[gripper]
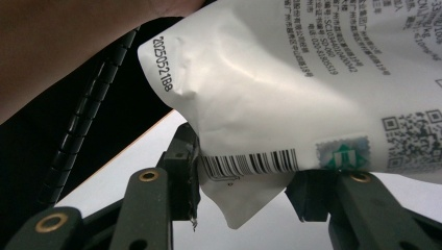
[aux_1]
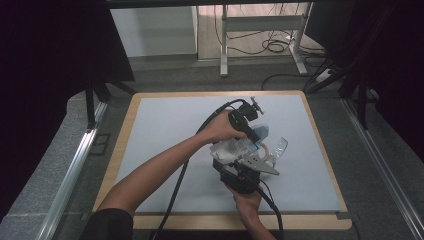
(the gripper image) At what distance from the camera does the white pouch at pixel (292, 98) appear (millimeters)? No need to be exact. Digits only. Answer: 70
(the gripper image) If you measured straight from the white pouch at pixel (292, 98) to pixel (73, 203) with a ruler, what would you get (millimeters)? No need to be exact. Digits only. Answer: 383
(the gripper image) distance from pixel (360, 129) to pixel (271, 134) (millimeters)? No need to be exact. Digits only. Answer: 26
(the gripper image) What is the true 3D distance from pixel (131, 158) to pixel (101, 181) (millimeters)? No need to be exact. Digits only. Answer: 57
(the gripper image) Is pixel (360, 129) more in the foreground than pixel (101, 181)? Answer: yes
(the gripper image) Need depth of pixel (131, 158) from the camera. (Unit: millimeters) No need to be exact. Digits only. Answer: 385
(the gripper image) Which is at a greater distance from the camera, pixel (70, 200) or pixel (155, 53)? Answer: pixel (70, 200)
